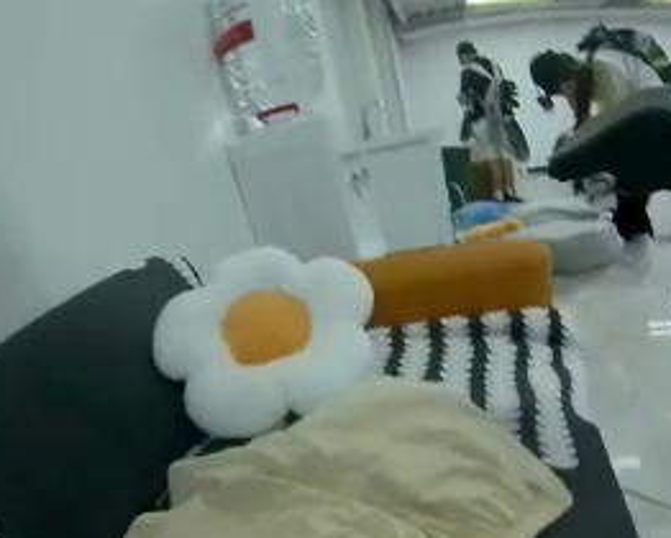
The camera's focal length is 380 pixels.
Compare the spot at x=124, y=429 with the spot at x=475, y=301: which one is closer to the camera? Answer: The spot at x=124, y=429
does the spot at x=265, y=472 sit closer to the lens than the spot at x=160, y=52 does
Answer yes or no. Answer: Yes
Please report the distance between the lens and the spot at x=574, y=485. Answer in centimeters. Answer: 30.6 centimetres
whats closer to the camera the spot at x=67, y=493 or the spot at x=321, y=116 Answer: The spot at x=67, y=493
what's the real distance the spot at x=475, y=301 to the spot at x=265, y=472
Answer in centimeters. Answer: 40.9 centimetres
